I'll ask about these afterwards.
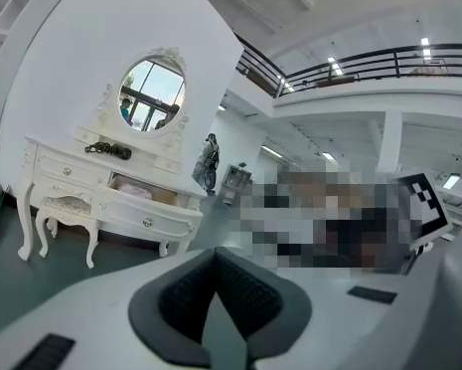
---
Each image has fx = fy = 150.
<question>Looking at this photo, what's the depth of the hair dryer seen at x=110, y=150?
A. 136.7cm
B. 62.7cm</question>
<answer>B.</answer>
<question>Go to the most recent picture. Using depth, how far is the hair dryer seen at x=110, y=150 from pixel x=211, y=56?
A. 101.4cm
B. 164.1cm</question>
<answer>A.</answer>
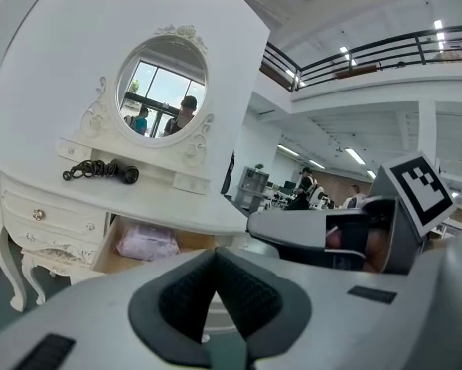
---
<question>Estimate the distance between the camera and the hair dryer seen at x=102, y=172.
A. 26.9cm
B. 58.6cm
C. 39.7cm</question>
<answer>C.</answer>
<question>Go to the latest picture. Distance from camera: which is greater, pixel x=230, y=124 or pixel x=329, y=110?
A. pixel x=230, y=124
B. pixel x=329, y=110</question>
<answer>B.</answer>
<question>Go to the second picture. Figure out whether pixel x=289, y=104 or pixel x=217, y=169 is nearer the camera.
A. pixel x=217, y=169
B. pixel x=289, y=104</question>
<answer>A.</answer>
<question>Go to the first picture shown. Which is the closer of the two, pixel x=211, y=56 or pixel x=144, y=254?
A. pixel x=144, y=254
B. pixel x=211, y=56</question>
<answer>B.</answer>
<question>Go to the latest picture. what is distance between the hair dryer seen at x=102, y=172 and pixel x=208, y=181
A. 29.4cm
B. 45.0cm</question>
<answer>B.</answer>
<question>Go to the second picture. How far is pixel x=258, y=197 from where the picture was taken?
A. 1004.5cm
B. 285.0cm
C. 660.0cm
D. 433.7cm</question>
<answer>D.</answer>
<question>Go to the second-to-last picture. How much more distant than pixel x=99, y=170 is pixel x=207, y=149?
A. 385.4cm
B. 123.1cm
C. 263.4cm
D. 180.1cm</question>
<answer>C.</answer>
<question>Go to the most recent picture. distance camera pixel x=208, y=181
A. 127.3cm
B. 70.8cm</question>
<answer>B.</answer>
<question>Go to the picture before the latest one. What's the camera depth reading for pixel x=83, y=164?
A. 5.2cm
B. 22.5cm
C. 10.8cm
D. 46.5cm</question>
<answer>D.</answer>
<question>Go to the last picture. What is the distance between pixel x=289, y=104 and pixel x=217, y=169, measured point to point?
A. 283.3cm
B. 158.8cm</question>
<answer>A.</answer>
